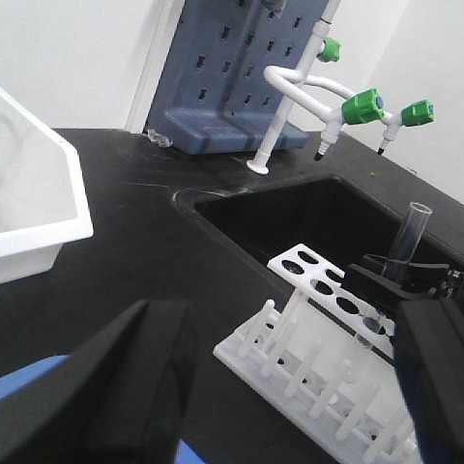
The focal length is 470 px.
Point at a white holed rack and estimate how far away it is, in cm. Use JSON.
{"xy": [306, 357], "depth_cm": 42.5}
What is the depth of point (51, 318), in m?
0.40
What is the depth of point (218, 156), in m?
0.86
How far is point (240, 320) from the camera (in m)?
0.51
